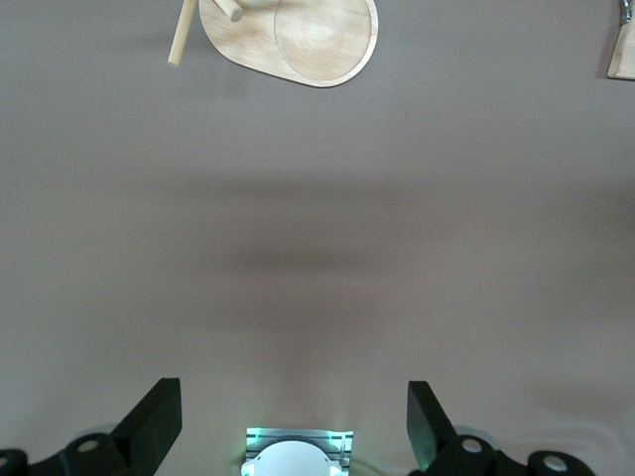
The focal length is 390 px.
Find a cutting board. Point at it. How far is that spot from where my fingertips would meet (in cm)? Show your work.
Where the fingertips would meet: at (296, 387), depth ≈ 16.4 cm
Cutting board: at (316, 44), depth ≈ 47.7 cm
Forward = object depth - fingertip depth = 47.7 - 16.4 = 31.3 cm
Right of the fingertips ≈ 0.5 cm
Down from the fingertips ≈ -30.9 cm
Distance = √(forward² + right² + down²) = √(31.3² + 0.5² + (-30.9)²) = 44.0 cm
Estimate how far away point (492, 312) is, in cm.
61.7
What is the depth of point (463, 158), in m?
0.532
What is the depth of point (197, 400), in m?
0.657
